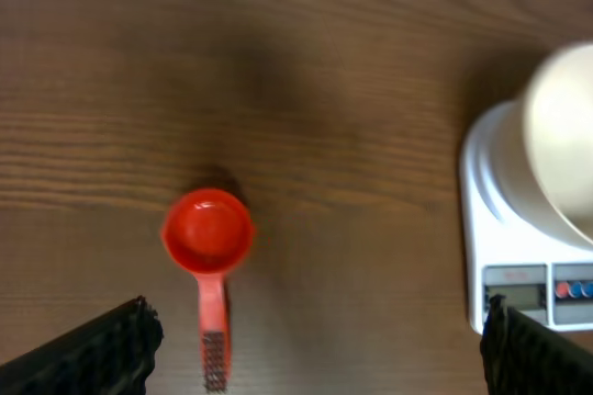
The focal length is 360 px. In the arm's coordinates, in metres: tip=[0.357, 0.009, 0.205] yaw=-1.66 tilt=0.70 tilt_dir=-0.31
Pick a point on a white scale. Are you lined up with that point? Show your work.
White scale: at (554, 278)
Going straight down, the gripper lands at: (275, 292)
Error right in the picture ≈ 0.253 m
Error up in the picture ≈ 0.013 m
Picture right, in the arm's axes = (cos(yaw), sin(yaw)) = (cos(-1.66), sin(-1.66)) = (-0.089, -0.996)
Picture up, in the arm's axes = (-sin(yaw), cos(yaw)) = (0.996, -0.089)
Move = error right × picture right + error up × picture up = 0.253 × (-0.089, -0.996) + 0.013 × (0.996, -0.089) = (-0.010, -0.253) m
Target = tip + move = (0.357, 0.009) + (-0.010, -0.253) = (0.347, -0.244) m
Distance to move = √((-0.010)² + (-0.253)²) = 0.253 m
Lined up (within 0.02 m)? 0.253 ≥ 0.02, so no
